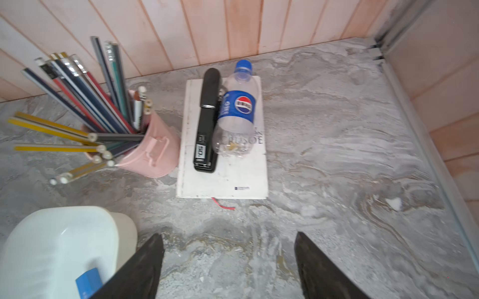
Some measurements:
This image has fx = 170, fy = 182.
Working up from the photo's lower edge, would the book be met later than the stapler?
No

Ranking the objects by how close they appear to the image's bottom edge, closest first, does the book rank above the bottle located at <237, 111>?
Yes

